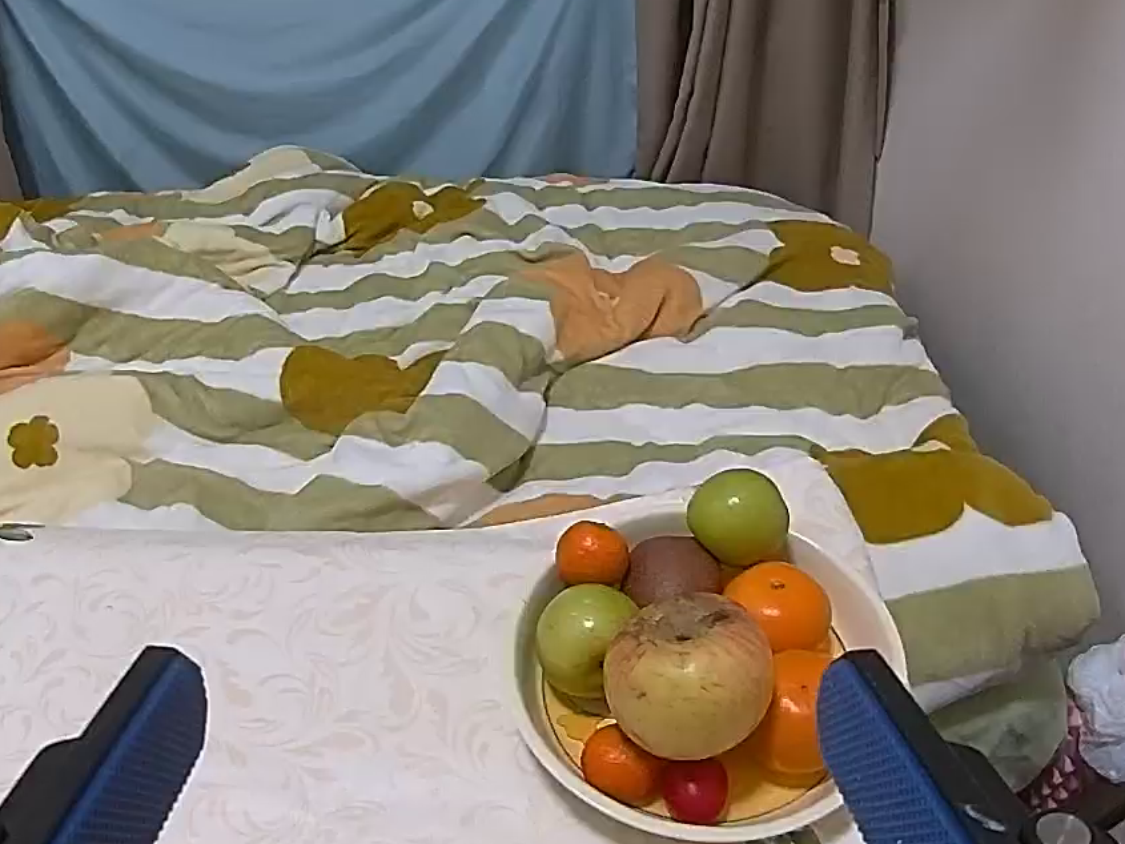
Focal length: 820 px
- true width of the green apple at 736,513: 5.1 cm.
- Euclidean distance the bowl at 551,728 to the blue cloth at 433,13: 141.0 cm.
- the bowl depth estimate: 37.5 cm.
